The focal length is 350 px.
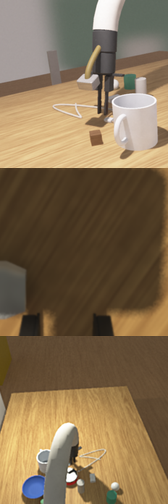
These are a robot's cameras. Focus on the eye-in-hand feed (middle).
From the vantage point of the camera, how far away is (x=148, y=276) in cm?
11.5

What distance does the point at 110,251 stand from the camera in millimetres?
111

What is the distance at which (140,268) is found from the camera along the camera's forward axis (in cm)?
11.4

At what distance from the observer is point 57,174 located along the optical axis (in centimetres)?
10.2

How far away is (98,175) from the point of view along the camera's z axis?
10.4 cm

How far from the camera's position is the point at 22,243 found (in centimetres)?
10.8

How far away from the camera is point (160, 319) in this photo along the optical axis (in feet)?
0.395
